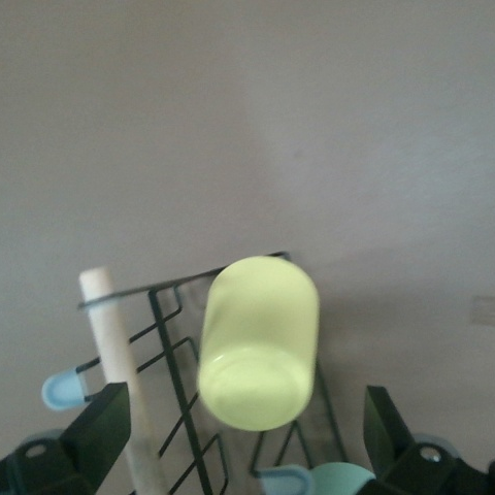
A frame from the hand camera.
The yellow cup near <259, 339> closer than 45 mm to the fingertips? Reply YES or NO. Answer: YES.
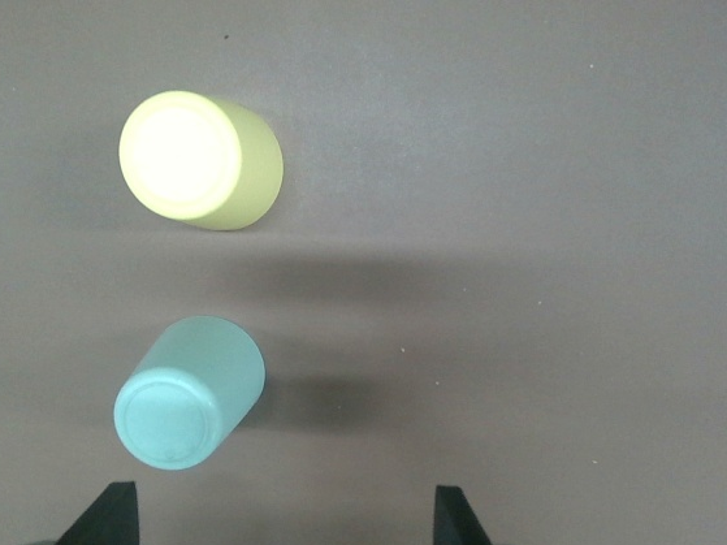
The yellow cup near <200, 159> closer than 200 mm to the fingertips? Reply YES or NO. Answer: YES.
